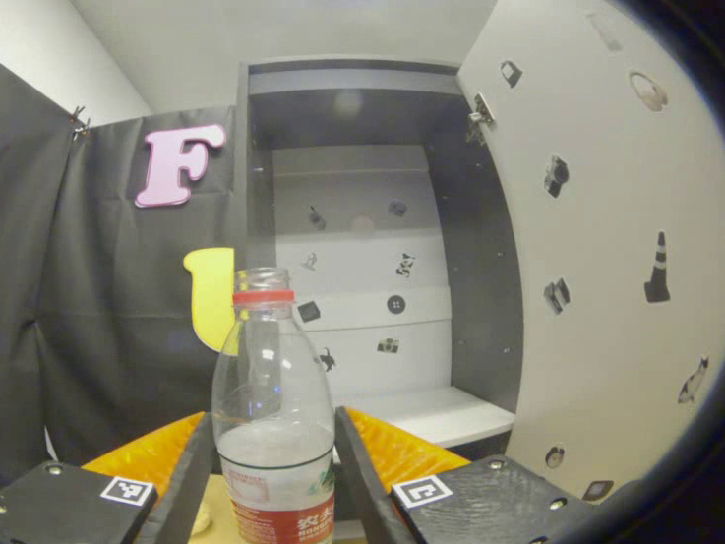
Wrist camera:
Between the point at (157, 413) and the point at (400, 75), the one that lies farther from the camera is the point at (157, 413).
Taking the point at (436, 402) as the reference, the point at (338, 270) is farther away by 2.1cm.
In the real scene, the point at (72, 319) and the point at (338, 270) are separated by 16.2cm, point to point.
